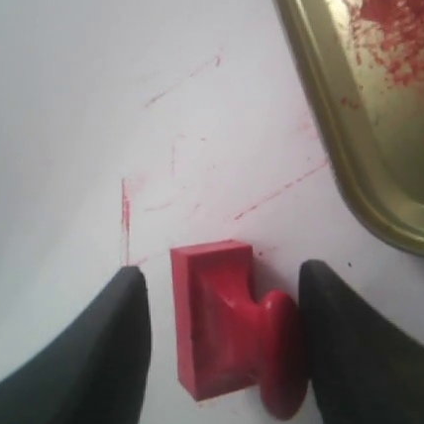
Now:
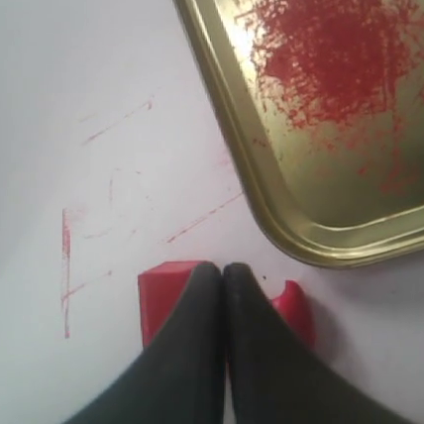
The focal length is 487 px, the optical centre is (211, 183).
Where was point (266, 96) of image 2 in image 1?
[362, 45]
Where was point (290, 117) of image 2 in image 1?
[391, 70]
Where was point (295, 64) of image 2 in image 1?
[401, 3]
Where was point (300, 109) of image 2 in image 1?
[405, 60]
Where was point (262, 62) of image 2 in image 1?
[357, 3]
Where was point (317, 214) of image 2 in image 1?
[421, 192]
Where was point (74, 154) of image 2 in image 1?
[135, 117]
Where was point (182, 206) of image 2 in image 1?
[253, 178]
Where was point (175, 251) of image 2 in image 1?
[244, 228]
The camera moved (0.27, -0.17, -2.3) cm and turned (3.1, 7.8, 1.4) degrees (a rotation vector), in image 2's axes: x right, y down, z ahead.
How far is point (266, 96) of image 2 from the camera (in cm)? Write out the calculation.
Match in image 1: (362, 45)
Lens distortion: small
With the camera's turn undone = (362, 45) rotated by (-3.1, -7.8, -1.4) degrees = (287, 74)
Disparity in y = 74 - 96 = -22 px
Pixels from centre = 74 - 183 = -109 px
Depth = (focal length × move down - pixels from centre × move ahead) / disparity = (487 × (-0.17) - (-109) × (-2.3)) / (-22) = (-82.79 - 250.7) / (-22) = -333.49 / (-22) = 15.2 cm
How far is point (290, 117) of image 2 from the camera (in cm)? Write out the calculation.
Match in image 1: (391, 70)
Lens distortion: small
With the camera's turn undone = (391, 70) rotated by (-3.1, -7.8, -1.4) degrees = (315, 98)
Disparity in x = 315 - 290 = 25 px
Pixels from centre = 315 - 211 = 104 px
Depth = (focal length × move right - pixels from centre × move ahead) / disparity = (487 × 0.27 - 104 × (-2.3)) / 25 = (131.49 - (-239.2)) / 25 = 370.69 / 25 = 14.8 cm
